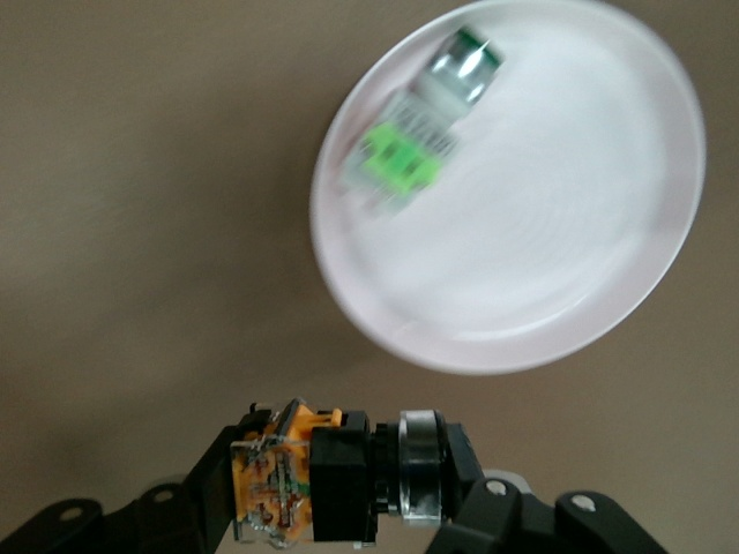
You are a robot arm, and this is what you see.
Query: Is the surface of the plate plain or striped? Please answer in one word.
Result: Plain.
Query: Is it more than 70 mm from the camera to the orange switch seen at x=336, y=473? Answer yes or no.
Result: yes
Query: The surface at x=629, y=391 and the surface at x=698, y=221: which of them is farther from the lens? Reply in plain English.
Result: Comparing how far the surface at x=629, y=391 and the surface at x=698, y=221 are from the camera, the farther is the surface at x=629, y=391.
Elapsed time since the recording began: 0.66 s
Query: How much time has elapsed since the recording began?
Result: The elapsed time since the recording began is 0.66 seconds.
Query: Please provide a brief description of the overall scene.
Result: A white plate rests on a plain brownish surface, and a blurred component with a bright green section and a shiny metallic end lies on it. In the foreground, black gripper fingers hold another component, which has a clear and orange body, a black middle section and a silver ring.
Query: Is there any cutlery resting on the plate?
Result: No, there is no cutlery on the plate.
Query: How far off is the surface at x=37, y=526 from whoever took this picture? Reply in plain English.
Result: The distance from the camera to the surface at x=37, y=526 is 98 mm.
